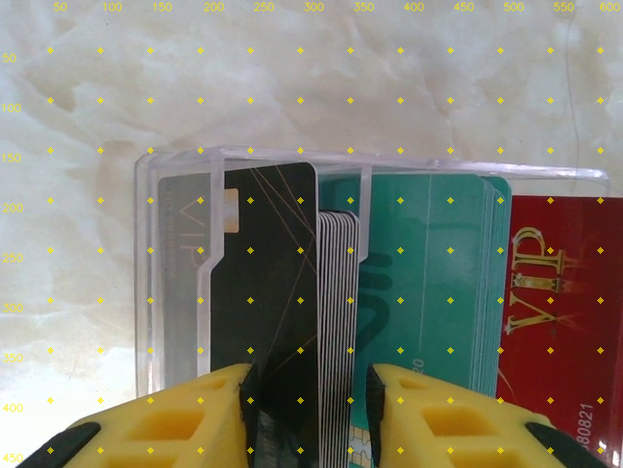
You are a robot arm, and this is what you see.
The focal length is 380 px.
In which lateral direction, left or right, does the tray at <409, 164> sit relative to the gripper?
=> Right.
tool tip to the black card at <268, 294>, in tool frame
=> Left 1.0 centimeters, up 2.4 centimeters and forward 0.2 centimeters.
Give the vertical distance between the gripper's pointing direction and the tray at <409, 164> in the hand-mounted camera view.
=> Up 3.3 centimeters.
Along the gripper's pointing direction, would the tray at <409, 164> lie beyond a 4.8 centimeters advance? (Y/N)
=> Y.
